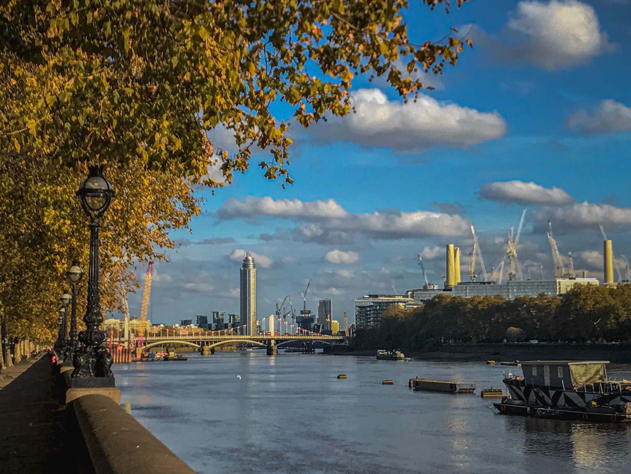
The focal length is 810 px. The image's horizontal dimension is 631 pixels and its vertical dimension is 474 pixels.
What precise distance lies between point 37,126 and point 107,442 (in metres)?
6.89

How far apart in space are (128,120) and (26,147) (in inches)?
297

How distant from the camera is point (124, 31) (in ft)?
29.6

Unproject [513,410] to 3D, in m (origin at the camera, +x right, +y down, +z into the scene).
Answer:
(17.71, 15.44, 72.46)

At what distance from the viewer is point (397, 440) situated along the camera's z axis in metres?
56.7

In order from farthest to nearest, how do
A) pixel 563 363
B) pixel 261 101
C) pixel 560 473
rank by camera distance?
1. pixel 563 363
2. pixel 560 473
3. pixel 261 101

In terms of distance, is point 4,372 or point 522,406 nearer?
point 4,372

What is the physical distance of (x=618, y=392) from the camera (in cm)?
6728

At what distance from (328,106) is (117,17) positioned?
9.46 ft

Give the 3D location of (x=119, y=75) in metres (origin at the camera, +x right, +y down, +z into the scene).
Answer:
(-3.20, -2.62, 13.24)

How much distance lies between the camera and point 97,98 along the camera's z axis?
11.8 m

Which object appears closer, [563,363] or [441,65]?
[441,65]

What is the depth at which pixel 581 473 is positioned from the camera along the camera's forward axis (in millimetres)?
45611

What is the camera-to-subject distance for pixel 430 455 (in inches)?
2003

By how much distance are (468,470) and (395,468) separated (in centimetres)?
410

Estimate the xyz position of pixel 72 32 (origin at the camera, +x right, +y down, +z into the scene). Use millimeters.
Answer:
(-3033, -2545, 10129)

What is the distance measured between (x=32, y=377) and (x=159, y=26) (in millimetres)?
35768

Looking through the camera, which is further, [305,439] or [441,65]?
[305,439]

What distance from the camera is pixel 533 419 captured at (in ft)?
231

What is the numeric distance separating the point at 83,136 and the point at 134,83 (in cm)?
136

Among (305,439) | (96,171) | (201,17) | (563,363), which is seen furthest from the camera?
(563,363)

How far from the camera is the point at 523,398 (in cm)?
7346

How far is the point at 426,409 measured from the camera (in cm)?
7689
